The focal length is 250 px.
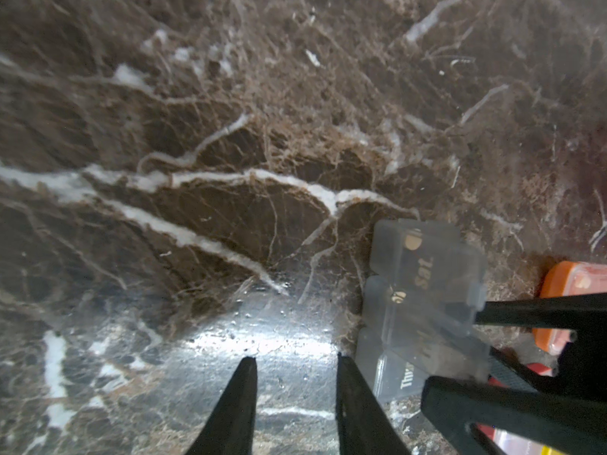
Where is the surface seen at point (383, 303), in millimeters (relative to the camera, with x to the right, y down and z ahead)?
(40, 36, 130)

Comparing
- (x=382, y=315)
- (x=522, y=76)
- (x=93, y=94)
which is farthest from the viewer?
(x=522, y=76)

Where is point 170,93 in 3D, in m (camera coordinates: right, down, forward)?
(-0.048, -0.045, 0.090)

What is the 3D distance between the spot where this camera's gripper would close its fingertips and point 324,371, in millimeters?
53

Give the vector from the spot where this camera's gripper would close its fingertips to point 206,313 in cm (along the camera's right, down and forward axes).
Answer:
(-3.9, -1.6, 1.4)

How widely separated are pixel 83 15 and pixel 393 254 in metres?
0.144

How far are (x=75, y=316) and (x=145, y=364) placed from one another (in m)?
0.032

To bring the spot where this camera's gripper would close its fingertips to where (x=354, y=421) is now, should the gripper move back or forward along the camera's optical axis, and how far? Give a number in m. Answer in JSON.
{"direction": "back", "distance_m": 0.026}

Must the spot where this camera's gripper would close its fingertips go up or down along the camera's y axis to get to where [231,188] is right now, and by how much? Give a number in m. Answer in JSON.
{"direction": "up", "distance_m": 0.066}

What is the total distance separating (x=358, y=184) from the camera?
12.7cm

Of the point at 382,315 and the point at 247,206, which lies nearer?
the point at 247,206

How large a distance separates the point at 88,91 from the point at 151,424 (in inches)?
4.95

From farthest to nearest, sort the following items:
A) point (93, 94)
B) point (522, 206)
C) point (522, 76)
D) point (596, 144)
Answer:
point (596, 144) → point (522, 206) → point (522, 76) → point (93, 94)

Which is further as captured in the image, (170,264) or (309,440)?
(309,440)

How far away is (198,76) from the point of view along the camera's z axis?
0.092m

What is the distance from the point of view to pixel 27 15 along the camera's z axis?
7.3 centimetres

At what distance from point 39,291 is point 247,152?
87 millimetres

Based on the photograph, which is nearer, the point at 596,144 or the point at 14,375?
the point at 14,375

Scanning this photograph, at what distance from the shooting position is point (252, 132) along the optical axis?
10.3cm

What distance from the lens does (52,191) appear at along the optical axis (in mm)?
82

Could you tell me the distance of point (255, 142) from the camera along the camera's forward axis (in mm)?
104

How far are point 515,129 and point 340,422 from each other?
186 mm

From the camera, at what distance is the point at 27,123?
7.7 centimetres

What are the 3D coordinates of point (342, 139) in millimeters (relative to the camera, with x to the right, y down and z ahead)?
(18, -38, 119)

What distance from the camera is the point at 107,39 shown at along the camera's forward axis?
80mm

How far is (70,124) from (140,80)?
0.085 ft

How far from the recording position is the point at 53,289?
87 mm
